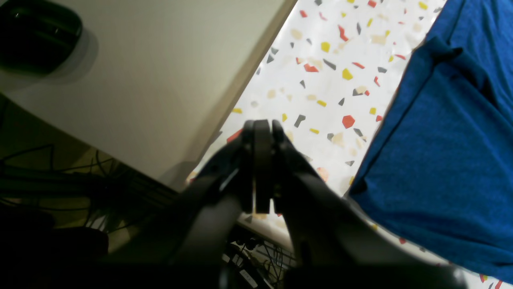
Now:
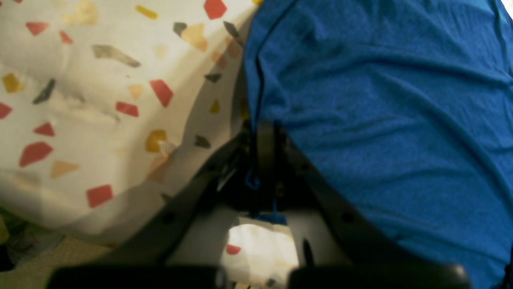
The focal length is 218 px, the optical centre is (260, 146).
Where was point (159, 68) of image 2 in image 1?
[321, 160]
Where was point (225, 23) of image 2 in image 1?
[354, 129]
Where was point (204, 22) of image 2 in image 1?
[343, 131]
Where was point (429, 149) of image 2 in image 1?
out of view
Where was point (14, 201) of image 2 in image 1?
[275, 233]
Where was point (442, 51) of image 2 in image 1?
out of view
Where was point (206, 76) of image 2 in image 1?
[345, 163]
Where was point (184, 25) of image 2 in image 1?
[332, 135]
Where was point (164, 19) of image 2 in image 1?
[322, 133]
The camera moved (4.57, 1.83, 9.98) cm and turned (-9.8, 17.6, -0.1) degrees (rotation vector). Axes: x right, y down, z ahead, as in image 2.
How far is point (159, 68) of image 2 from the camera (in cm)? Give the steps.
In image 1: (321, 160)
Lens distortion: small
With the camera's turn undone = (321, 160) rotated by (9.8, -17.6, 0.1) degrees = (252, 123)
Shift in x = 252 - 159 = 93 px
Pixels from centre = 252 - 260 = -8 px
Depth = (focal length · move right - pixels from centre · move ahead) / shift = (218 · 4.57 - (-8) · 9.98) / 93 = (996.26 - (-79.84)) / 93 = 1076.1 / 93 = 11.6 cm
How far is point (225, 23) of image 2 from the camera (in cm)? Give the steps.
In image 1: (354, 129)
Lens distortion: small
With the camera's turn undone = (354, 129) rotated by (9.8, -17.6, 0.1) degrees = (283, 93)
Shift in y = 93 - 23 = 70 px
Pixels from centre = 93 - 146 = -53 px
Depth = (focal length · move down - pixels from centre · move ahead) / shift = (218 · 1.83 - (-53) · 9.98) / 70 = (398.94 - (-528.94)) / 70 = 927.88 / 70 = 13.3 cm
